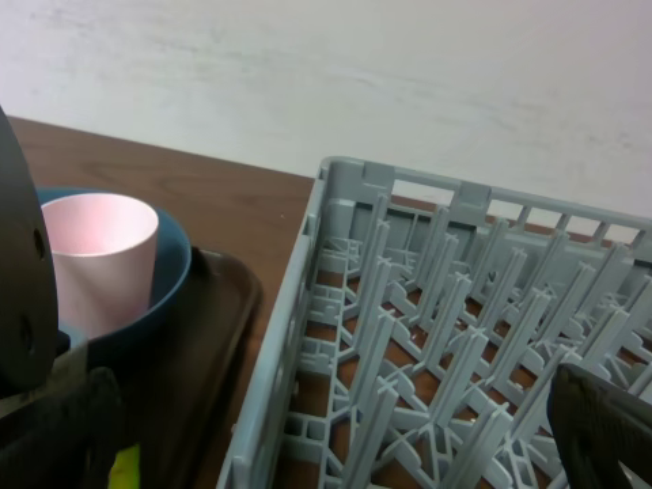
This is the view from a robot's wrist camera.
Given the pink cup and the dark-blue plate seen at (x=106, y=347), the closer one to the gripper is the dark-blue plate.
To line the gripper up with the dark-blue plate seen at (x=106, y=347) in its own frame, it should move 12.7 cm to the left and 8.9 cm down.
